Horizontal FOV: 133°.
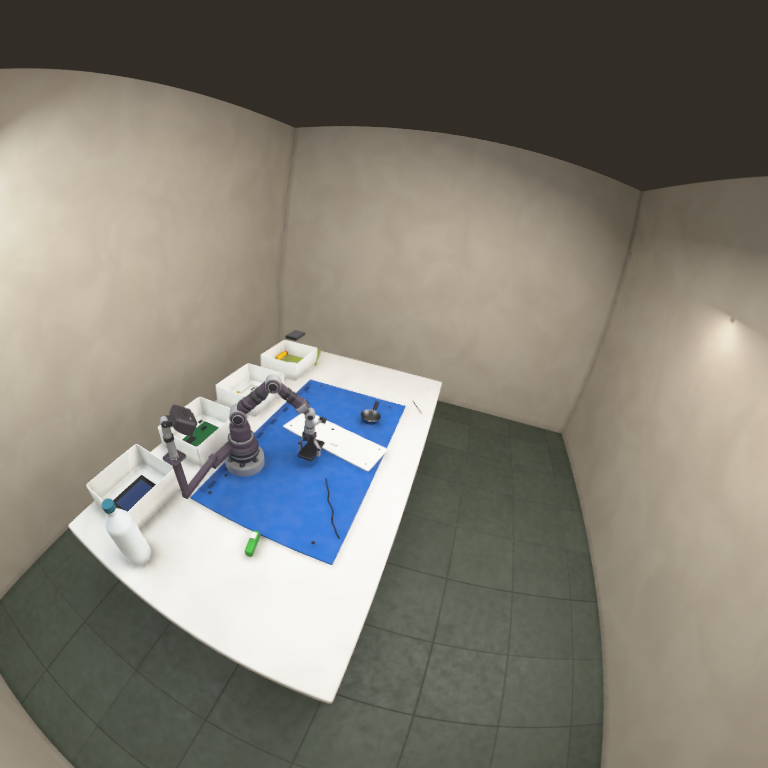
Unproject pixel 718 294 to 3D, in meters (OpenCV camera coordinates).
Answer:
(1.806, -0.483, 1.081)

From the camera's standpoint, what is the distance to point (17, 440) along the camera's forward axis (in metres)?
0.95

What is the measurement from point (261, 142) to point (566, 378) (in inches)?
142.29

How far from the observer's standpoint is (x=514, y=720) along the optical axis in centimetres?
89.9

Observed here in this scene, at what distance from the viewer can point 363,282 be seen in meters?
3.12

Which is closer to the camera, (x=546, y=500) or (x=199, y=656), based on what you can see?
(x=199, y=656)

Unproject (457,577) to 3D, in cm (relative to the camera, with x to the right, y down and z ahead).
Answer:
(43.2, 113.8, 168.6)

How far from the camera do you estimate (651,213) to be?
5.973 feet

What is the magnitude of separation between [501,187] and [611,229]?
3.486 feet

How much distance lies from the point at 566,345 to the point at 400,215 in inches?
77.46

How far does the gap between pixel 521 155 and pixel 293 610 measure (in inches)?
129.88

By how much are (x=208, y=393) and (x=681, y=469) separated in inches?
137.76

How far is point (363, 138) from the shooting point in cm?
246.6

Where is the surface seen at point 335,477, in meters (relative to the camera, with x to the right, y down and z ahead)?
(-0.198, 0.381, 1.302)

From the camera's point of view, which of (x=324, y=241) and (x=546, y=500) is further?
(x=324, y=241)

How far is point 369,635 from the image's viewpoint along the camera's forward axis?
1.32m

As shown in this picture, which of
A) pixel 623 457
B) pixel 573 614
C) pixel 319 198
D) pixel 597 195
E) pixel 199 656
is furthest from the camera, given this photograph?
pixel 319 198

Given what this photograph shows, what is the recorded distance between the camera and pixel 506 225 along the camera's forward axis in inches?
98.95

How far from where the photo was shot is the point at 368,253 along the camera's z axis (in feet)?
9.75

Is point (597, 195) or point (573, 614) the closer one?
point (573, 614)

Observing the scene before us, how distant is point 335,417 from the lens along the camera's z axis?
5.459ft

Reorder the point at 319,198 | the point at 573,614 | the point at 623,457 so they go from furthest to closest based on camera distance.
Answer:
the point at 319,198, the point at 623,457, the point at 573,614

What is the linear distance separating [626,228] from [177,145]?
141.11 inches
